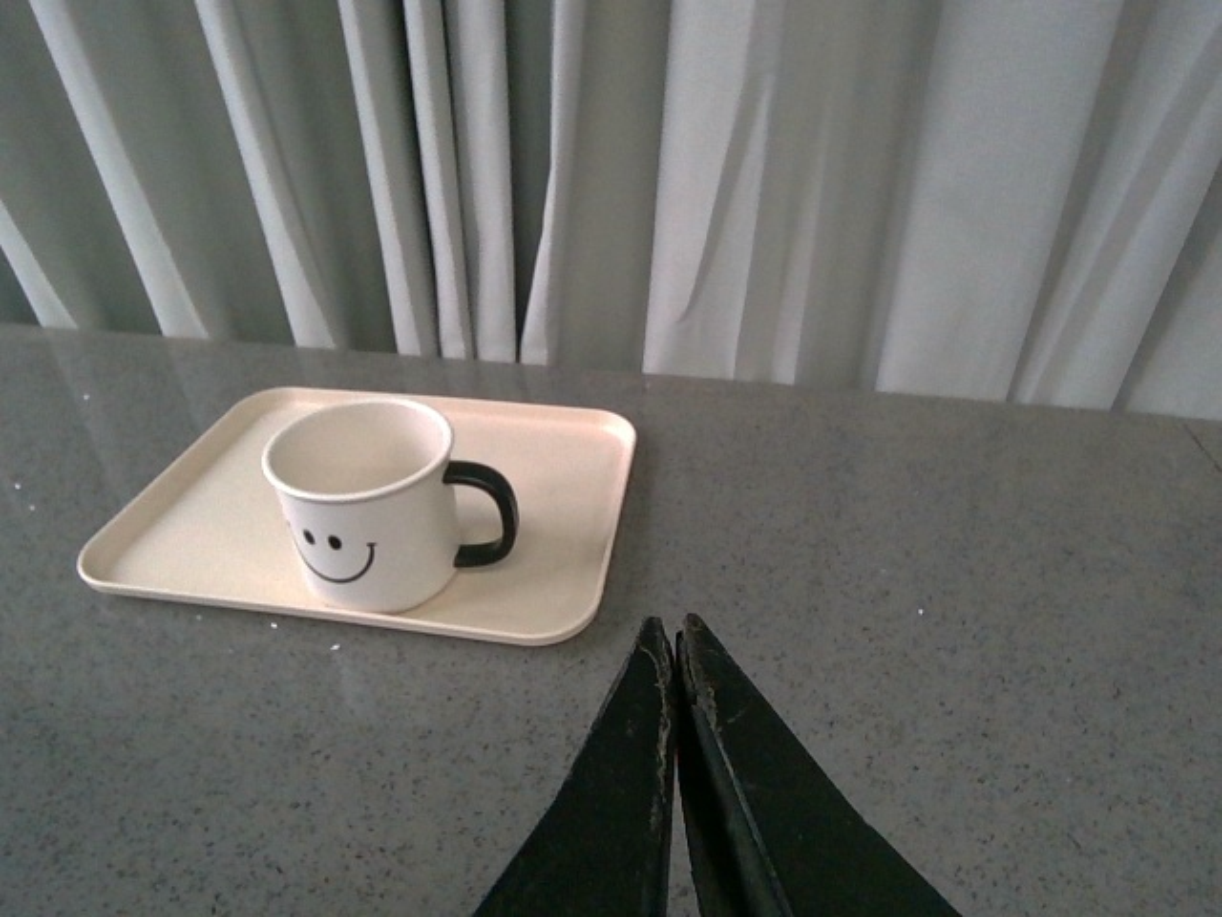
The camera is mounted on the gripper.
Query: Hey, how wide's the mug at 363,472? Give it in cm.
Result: about 9.1 cm
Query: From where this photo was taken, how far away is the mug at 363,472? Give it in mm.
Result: about 440 mm
